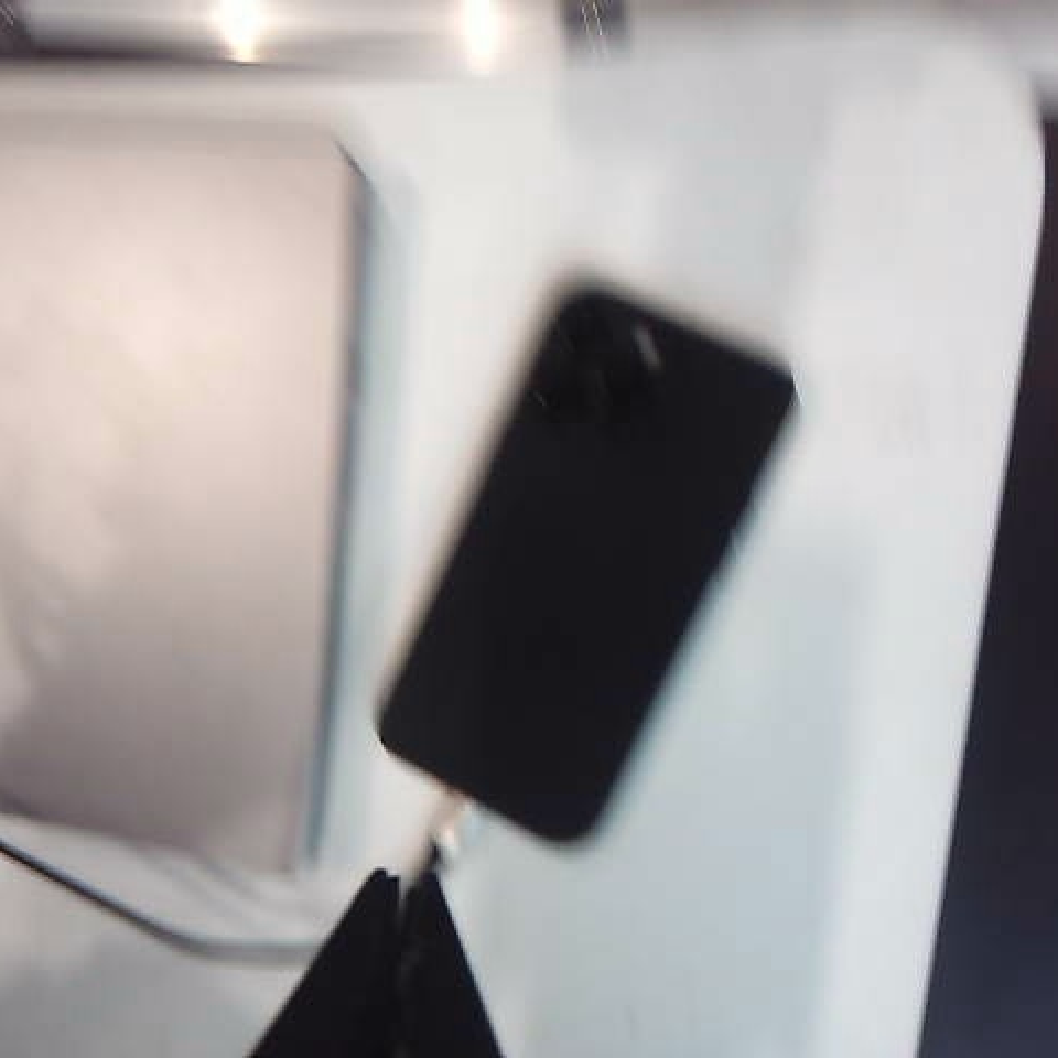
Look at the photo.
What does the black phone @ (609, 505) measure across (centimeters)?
7.3cm.
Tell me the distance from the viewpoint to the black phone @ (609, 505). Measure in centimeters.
29.6cm.
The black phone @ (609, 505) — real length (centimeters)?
16.0cm.
